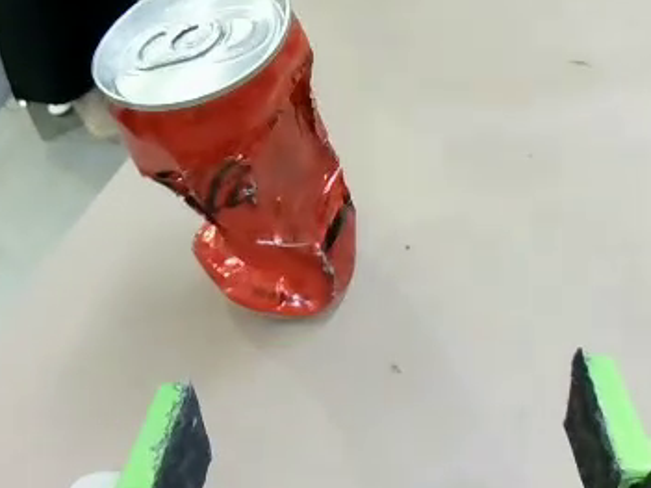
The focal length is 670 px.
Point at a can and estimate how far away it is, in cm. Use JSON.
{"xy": [201, 71], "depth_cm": 15.1}
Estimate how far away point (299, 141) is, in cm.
18.3
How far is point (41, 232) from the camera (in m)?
1.327
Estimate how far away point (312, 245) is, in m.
0.210
